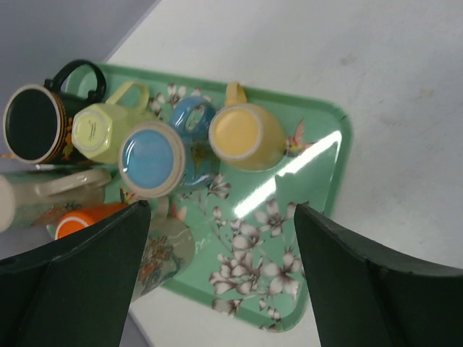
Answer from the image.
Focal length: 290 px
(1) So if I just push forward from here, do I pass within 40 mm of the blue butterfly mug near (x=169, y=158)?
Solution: nope
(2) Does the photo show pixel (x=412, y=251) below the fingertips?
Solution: Yep.
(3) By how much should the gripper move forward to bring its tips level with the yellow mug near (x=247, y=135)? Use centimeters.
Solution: 13.0 cm in the pointing direction.
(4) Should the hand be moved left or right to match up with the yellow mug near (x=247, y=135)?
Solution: Right, I think.
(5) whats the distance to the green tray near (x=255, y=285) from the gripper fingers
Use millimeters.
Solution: I'd put it at 279 mm.
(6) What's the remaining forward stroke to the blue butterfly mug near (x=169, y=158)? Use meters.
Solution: 0.119 m along the approach axis.
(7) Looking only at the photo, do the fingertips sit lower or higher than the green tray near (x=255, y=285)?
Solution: In the photo, the fingertips appear higher than the green tray near (x=255, y=285).
